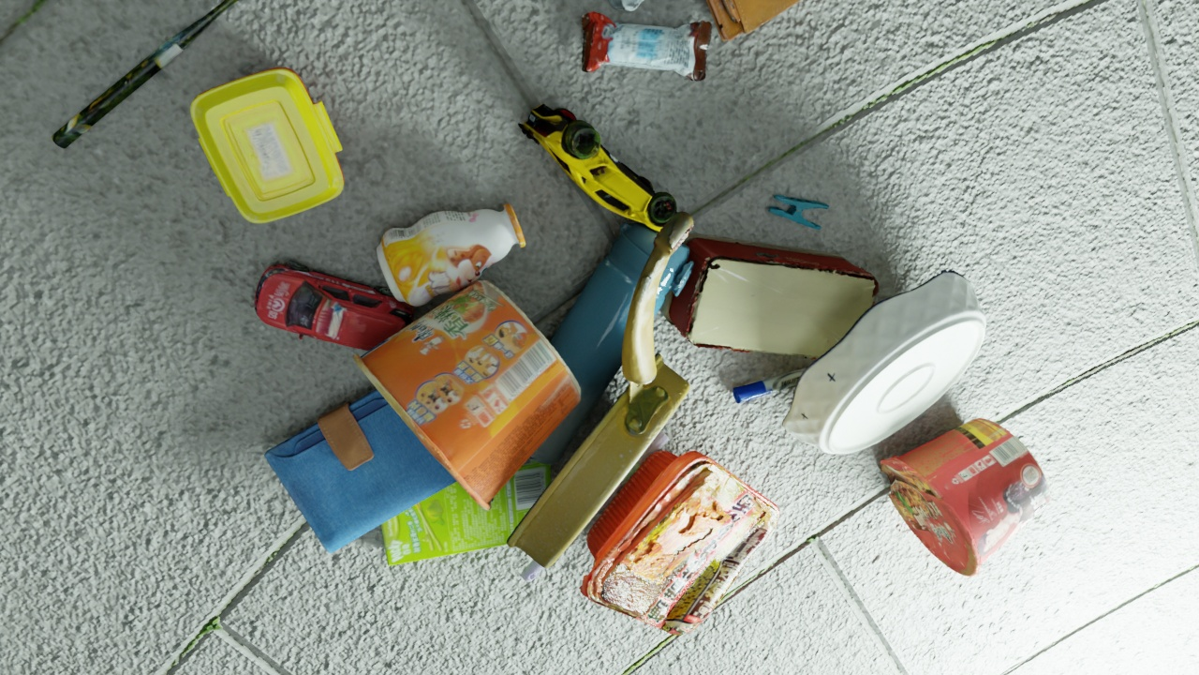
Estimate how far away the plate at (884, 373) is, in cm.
77.1
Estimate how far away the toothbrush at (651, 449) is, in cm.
80.3
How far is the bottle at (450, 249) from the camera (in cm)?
65.9
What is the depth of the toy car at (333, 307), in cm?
66.7
